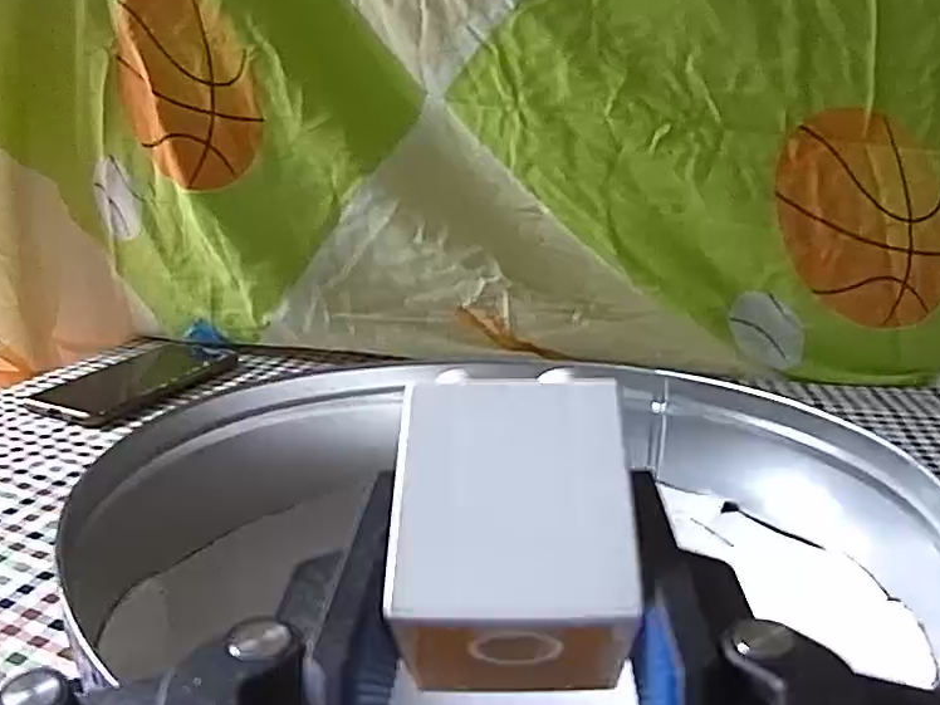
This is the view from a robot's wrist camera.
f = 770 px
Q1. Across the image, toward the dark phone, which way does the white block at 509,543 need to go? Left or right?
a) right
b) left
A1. b)

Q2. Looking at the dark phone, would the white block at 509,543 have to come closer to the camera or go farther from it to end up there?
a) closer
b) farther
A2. b)

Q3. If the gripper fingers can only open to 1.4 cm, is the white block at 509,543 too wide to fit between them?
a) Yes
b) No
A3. a)

